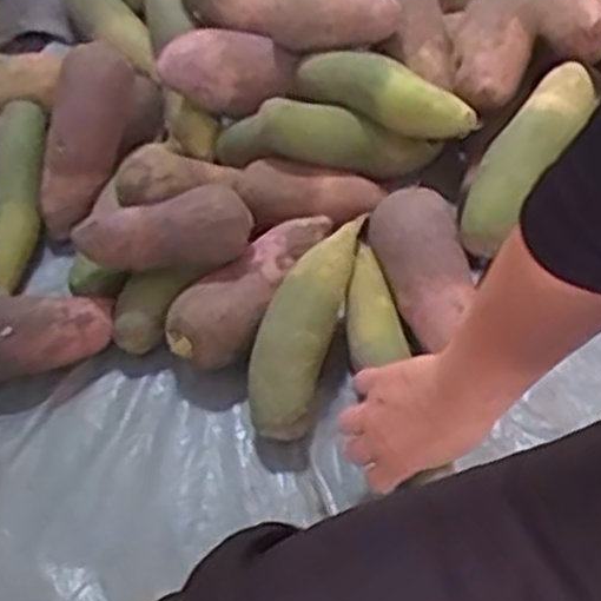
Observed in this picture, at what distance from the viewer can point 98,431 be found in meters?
0.764

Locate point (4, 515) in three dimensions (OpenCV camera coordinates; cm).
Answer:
(-23.5, 17.2, 72.4)

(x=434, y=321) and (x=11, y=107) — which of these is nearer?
(x=434, y=321)

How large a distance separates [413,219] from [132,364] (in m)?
0.273

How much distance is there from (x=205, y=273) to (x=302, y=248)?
0.088m

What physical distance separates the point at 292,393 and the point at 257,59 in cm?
36.8

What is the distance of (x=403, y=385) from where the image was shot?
24.37 inches

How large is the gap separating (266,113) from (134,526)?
0.382m

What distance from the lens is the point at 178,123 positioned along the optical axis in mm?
948

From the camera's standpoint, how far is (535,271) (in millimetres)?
437

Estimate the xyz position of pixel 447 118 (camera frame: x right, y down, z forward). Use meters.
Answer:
(0.129, -0.158, 0.806)

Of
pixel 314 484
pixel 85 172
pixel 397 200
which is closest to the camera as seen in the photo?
pixel 314 484

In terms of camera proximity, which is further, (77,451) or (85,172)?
(85,172)

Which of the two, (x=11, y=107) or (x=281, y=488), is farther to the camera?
(x=11, y=107)

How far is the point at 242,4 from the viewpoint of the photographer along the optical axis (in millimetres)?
951

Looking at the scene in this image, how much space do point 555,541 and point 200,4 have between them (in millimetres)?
780

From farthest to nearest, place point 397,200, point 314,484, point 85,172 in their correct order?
point 85,172 > point 397,200 > point 314,484

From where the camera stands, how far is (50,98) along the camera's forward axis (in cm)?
98.0

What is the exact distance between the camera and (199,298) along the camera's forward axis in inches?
30.35

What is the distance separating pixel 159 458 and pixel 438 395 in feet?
0.920

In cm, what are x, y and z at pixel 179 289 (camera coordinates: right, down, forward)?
(-10.3, -0.8, 79.5)

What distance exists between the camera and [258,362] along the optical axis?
0.722 meters

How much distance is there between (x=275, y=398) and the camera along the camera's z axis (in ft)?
2.317
